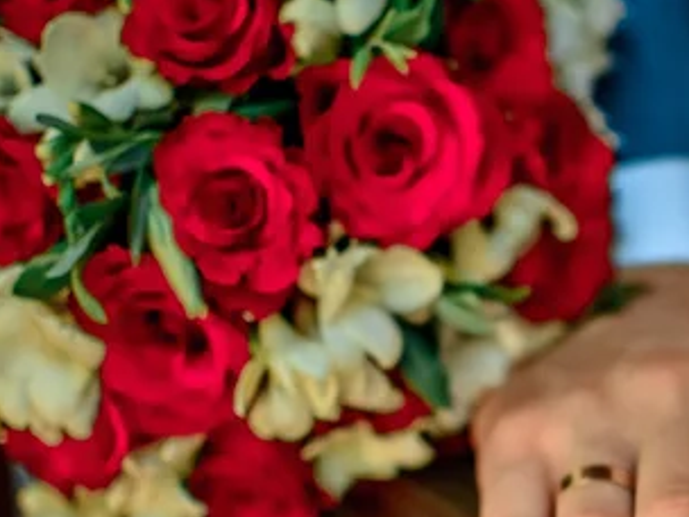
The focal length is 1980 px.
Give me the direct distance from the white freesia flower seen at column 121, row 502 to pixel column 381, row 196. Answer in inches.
5.5
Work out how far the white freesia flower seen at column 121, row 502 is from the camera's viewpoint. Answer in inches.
24.5
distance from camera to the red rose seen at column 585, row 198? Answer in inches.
24.2
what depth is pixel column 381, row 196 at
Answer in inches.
22.1
